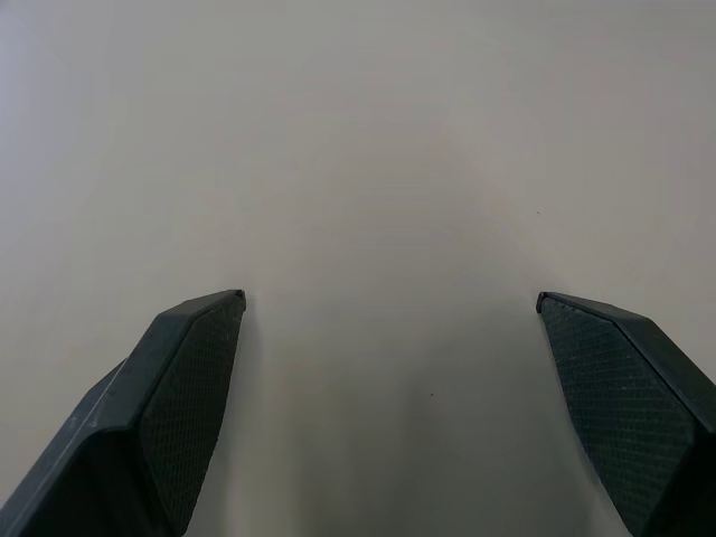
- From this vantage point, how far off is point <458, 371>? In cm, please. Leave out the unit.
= 9.6
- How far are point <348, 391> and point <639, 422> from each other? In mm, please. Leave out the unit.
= 53
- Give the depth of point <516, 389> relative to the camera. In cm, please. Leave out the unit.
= 9.4
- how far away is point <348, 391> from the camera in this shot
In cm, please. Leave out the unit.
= 9.4
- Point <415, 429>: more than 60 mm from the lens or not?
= Yes
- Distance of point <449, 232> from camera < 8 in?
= Yes
